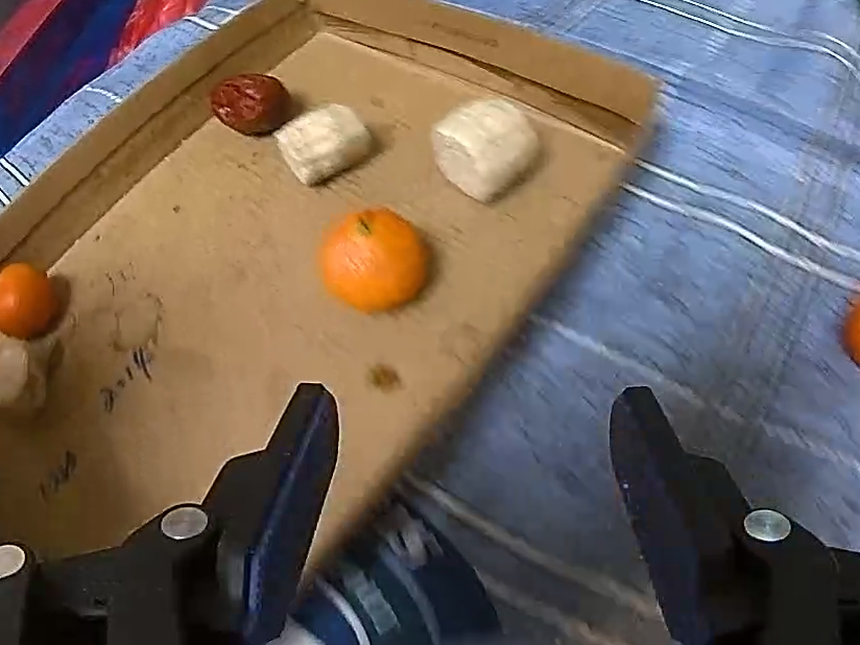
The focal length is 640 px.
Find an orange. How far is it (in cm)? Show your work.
Location: (373, 258)
Edges: (318, 259), (427, 259)
Apparent size = 427 − 318 = 109 px
Actual size ≈ 3.6 cm
Distance from the camera = focal length × actual size / apparent size = 640 × 3.6 / 109 = 21.1 cm
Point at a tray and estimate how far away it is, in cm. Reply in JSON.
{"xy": [181, 234], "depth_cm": 25.3}
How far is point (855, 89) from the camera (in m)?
0.271
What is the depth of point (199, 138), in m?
0.293
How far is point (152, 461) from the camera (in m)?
0.191
